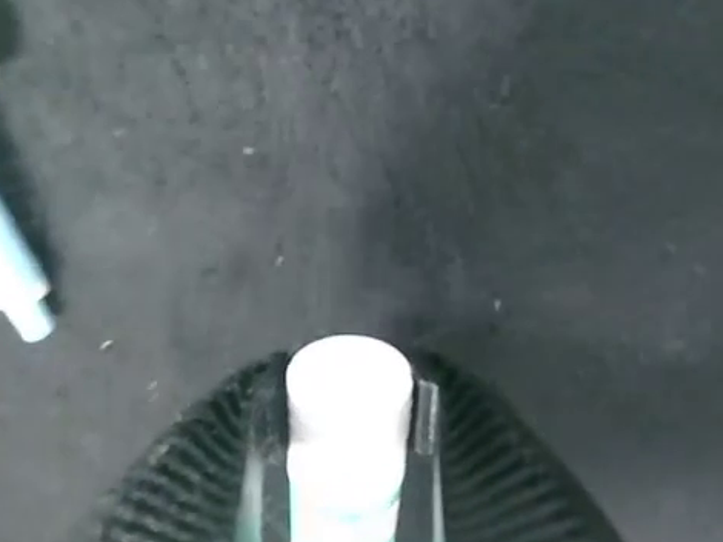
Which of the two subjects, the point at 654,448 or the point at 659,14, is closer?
the point at 659,14

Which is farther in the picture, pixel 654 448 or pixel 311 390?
pixel 654 448

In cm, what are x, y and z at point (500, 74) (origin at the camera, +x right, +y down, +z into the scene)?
(2.1, -3.0, 10.7)

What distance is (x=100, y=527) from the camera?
8.9 cm

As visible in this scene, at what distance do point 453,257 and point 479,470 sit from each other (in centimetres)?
4.2

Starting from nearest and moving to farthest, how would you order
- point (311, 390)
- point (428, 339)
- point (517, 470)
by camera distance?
point (517, 470) → point (311, 390) → point (428, 339)

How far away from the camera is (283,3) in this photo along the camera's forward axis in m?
0.11

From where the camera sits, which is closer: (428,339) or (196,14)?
(196,14)

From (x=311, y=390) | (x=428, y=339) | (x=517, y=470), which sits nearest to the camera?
(x=517, y=470)

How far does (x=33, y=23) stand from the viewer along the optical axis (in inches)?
4.50

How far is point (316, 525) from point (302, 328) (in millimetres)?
39

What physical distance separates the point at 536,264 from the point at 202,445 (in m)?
0.07

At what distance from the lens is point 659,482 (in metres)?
0.15

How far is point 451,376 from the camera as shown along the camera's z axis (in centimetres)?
11.8

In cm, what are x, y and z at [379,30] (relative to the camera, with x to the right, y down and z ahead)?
(0.3, -3.6, 10.6)

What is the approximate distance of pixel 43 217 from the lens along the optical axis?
0.14m

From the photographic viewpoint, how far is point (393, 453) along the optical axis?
12.0 cm

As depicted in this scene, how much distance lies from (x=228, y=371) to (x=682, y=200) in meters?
0.10

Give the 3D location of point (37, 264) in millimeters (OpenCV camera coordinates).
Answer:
(-65, -1, 144)

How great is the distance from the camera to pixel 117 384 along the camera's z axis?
161mm

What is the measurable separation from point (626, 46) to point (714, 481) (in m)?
0.10

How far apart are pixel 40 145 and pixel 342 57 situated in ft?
0.19

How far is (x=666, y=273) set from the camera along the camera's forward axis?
0.12 metres
